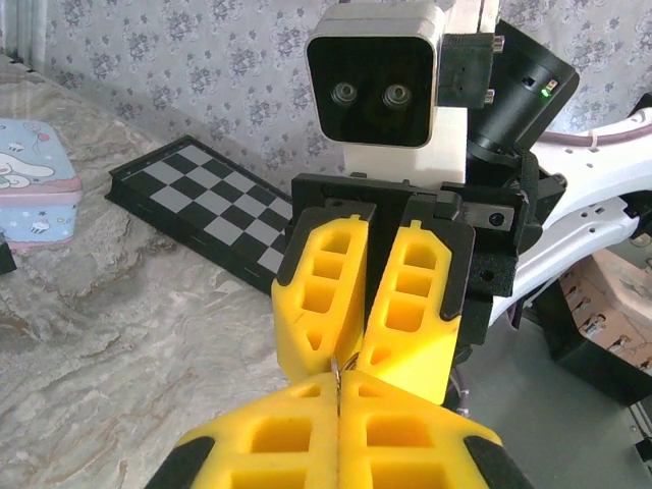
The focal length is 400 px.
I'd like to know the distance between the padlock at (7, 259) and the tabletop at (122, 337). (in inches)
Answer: ~5.2 inches
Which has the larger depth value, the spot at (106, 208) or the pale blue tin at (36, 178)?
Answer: The spot at (106, 208)
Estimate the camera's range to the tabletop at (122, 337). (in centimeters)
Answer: ~39.5 centimeters
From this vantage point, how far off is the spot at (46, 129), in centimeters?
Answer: ~45.0 centimeters
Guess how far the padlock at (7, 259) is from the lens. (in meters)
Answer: ~0.381 meters
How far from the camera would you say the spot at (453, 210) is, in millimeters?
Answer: ~144 millimeters
